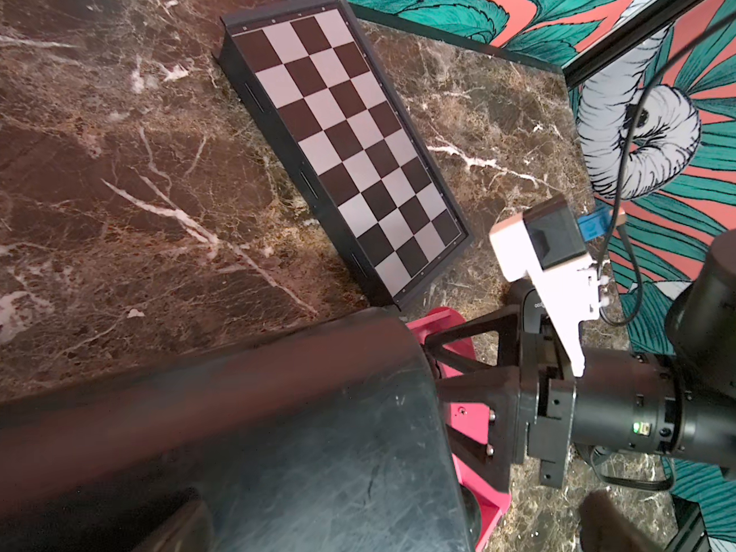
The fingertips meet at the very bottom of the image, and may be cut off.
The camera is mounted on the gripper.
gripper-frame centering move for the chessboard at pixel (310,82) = left by 68 millimetres, then up by 98 millimetres
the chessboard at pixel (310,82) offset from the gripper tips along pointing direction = 293 millimetres
